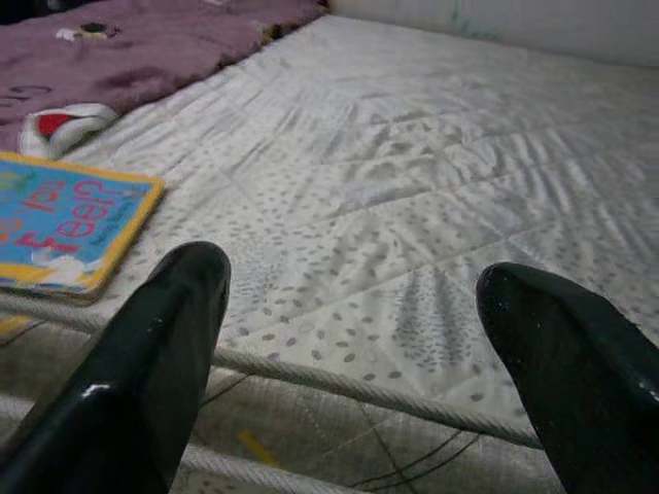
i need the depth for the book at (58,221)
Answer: 13.6 in
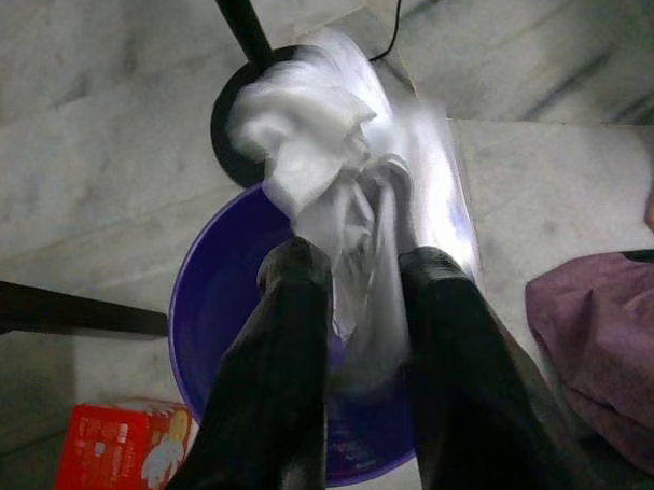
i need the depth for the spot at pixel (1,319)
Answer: 16.8 in
